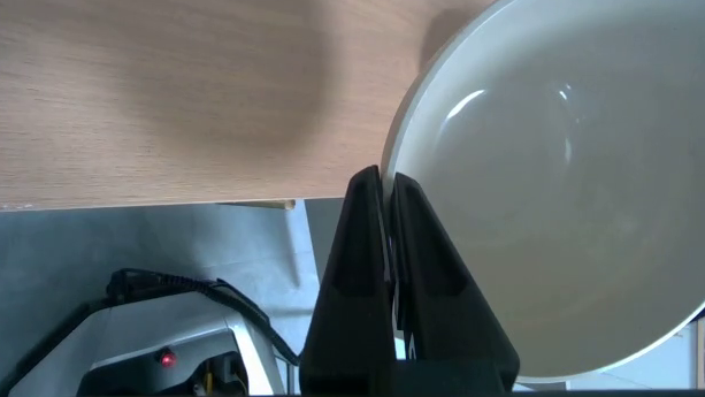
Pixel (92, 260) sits 766 mm from the camera.
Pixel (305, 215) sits 1125 mm from the camera.
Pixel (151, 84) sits 153 mm from the camera.
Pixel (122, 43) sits 147 mm from the camera.
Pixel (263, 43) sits 190 mm from the camera.
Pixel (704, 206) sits 168 mm from the camera.
